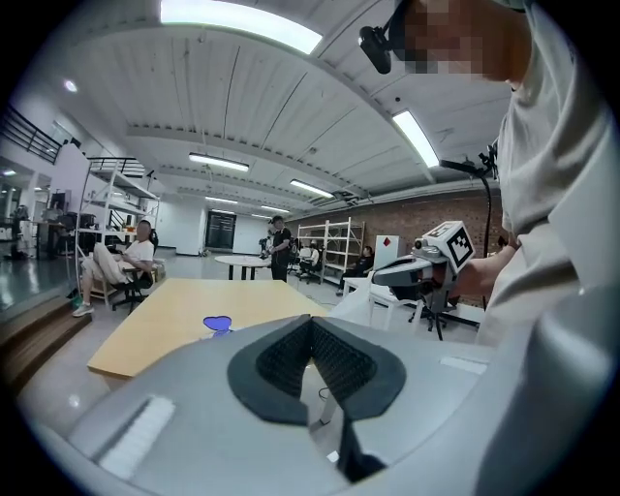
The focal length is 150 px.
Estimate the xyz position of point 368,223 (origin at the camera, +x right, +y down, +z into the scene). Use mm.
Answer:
(1791, -643, 4168)

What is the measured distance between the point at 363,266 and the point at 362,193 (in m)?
2.136

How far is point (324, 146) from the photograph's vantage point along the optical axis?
237.1cm

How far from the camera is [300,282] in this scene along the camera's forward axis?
435.5 cm

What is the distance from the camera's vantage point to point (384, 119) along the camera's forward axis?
1.310 meters

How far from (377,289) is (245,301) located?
1275 millimetres

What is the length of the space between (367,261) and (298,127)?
3.253 meters

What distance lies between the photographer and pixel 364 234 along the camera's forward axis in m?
4.250

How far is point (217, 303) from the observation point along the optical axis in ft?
2.368

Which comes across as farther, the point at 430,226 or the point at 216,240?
the point at 216,240

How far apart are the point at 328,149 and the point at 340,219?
297.3 centimetres

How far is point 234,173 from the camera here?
3734mm

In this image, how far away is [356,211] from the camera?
4.576 metres

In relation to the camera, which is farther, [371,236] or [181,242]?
[181,242]

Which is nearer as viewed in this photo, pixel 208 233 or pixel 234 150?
pixel 234 150

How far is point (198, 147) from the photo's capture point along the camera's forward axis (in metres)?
2.314

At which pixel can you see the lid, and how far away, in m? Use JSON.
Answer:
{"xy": [218, 325], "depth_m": 0.462}

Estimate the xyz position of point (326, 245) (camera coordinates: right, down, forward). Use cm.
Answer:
(64.9, 3.1, 519.0)
